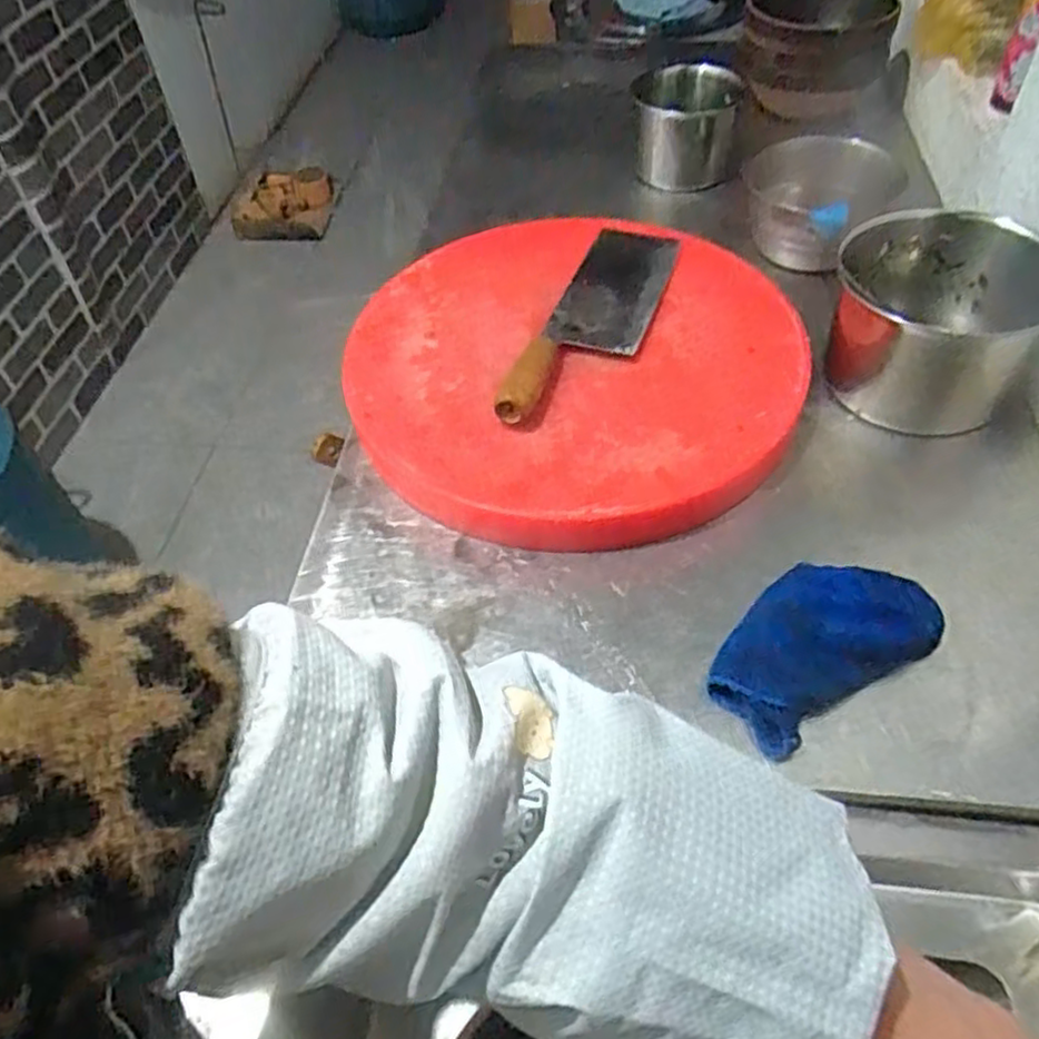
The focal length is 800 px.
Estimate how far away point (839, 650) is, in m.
0.515
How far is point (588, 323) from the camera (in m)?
0.695
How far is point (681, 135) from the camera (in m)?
0.903
